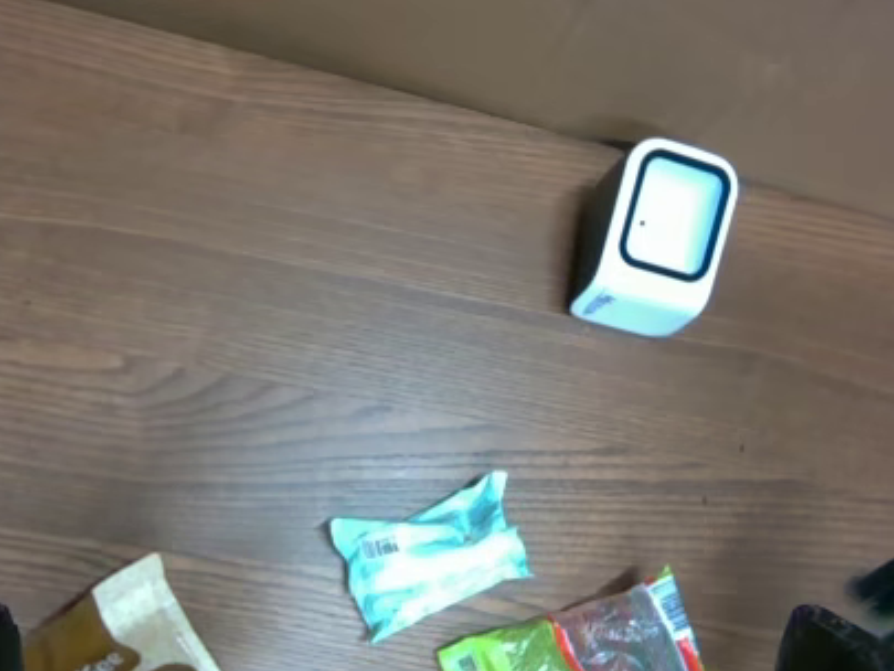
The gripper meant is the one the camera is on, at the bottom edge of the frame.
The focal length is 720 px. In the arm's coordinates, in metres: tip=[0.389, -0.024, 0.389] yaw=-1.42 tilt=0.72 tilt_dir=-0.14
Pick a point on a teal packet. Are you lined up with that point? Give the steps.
Teal packet: pixel (424, 559)
Going straight down, the gripper lands at: (243, 575)
Gap right in the image ≈ 0.121 m
Gap up in the image ≈ 0.012 m
Image right, in the arm's axes = (cos(yaw), sin(yaw)) = (cos(-1.42), sin(-1.42)) = (0.150, -0.989)
Image up, in the arm's axes = (-sin(yaw), cos(yaw)) = (0.989, 0.150)
Move = gap right × image right + gap up × image up = 0.121 × (0.150, -0.989) + 0.012 × (0.989, 0.150) = (0.030, -0.118) m
Target = tip + move = (0.389, -0.024) + (0.030, -0.118) = (0.419, -0.142) m
Length of the move = √(0.030² + (-0.118)²) = 0.122 m
Lined up (within 0.02 m)? 0.122 ≥ 0.02, so no
